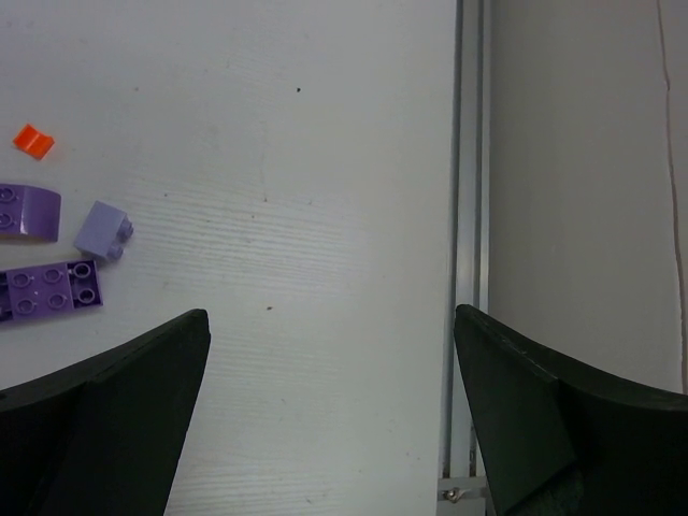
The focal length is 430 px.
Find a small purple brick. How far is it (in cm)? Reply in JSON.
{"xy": [105, 230], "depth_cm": 26.3}
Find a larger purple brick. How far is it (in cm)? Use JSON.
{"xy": [44, 290], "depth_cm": 25.5}
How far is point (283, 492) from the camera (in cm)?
31.2
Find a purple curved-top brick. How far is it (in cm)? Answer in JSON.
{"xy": [29, 209], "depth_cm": 26.0}
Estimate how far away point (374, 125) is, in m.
0.39
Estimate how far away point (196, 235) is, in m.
0.32
